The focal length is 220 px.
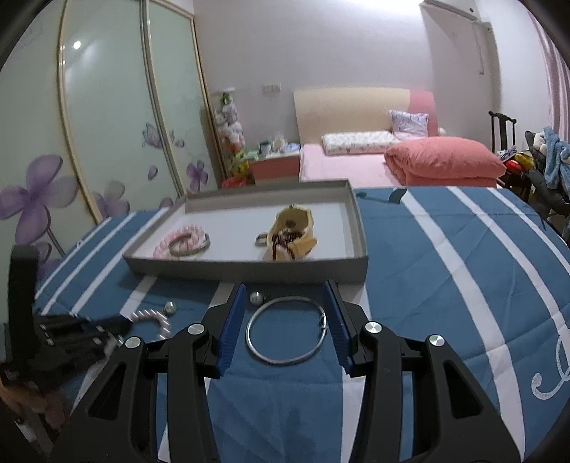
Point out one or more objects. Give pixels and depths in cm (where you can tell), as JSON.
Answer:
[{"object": "ring", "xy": [262, 239]}, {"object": "pink bead bracelet", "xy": [167, 242]}, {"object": "bed", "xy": [392, 160], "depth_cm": 126.4}, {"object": "yellow pouch", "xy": [294, 233]}, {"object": "silver cuff", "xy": [189, 246], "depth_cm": 29.5}, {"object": "grey tray", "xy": [245, 265], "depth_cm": 21.4}]

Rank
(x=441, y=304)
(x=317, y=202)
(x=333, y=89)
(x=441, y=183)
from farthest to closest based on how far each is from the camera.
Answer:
1. (x=333, y=89)
2. (x=441, y=183)
3. (x=317, y=202)
4. (x=441, y=304)

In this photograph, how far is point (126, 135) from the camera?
3.182 feet

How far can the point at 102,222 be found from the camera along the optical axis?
0.522 metres

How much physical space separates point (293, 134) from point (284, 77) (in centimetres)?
60.2

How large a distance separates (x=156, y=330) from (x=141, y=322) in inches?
1.14

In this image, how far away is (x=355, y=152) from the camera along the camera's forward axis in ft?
5.300

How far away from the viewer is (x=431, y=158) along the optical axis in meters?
0.882

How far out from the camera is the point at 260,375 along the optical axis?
143 mm

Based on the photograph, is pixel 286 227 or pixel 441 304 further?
pixel 286 227

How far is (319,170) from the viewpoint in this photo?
1419 millimetres

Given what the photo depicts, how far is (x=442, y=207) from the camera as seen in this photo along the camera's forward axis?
299 millimetres

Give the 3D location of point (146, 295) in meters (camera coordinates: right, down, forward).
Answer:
(-0.177, 0.082, 0.233)

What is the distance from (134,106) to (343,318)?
5.203ft

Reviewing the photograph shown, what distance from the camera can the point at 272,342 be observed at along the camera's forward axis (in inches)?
6.59

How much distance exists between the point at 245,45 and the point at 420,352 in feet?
8.083

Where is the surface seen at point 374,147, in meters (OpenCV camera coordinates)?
(0.719, -0.664, 1.566)

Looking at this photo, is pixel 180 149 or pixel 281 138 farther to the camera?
pixel 281 138
